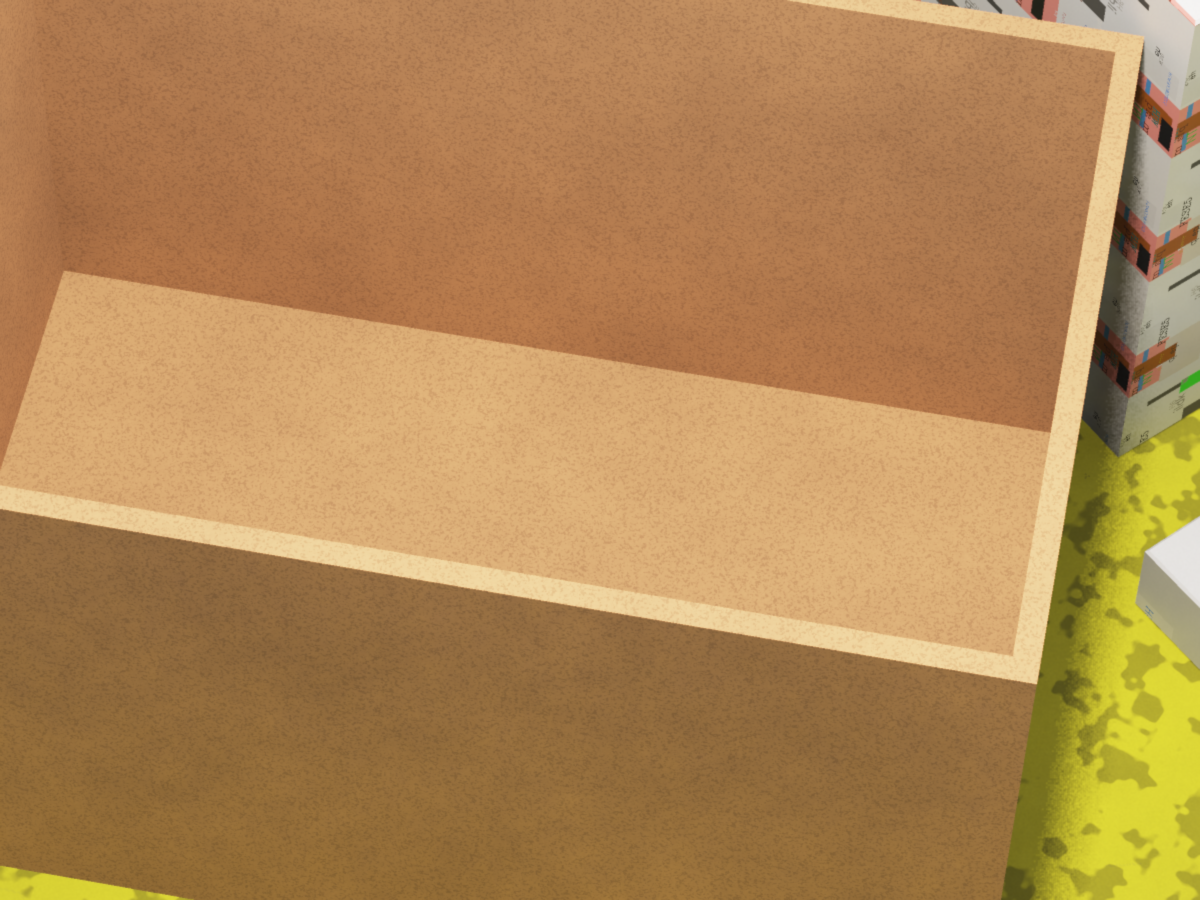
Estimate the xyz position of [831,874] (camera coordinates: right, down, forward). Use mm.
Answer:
(58, 106, 1251)

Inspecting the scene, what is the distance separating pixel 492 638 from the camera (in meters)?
1.193

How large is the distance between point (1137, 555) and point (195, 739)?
0.288 meters

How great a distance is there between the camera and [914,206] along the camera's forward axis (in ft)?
4.403

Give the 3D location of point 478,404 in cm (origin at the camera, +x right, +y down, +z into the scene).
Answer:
(-3.4, -1.3, 141.4)

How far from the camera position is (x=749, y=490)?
1399 mm

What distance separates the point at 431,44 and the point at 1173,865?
0.294 m

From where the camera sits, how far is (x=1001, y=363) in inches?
54.75

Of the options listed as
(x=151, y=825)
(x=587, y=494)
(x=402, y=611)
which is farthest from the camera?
(x=587, y=494)

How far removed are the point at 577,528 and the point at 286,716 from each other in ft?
0.566

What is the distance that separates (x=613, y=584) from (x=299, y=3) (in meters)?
0.185

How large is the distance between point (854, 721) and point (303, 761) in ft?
0.490

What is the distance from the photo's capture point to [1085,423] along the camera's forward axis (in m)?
1.418

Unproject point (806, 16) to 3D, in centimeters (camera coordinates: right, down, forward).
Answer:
(5.3, -11.1, 128.8)

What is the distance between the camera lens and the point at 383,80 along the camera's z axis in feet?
4.400

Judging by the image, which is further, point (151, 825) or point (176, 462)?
point (176, 462)

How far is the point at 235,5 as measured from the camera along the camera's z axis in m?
1.328

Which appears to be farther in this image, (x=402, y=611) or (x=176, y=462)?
(x=176, y=462)

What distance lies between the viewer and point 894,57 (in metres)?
1.294

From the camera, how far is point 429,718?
1.228m

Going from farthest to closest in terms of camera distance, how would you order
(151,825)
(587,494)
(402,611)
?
(587,494)
(151,825)
(402,611)

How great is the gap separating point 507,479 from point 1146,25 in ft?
0.773
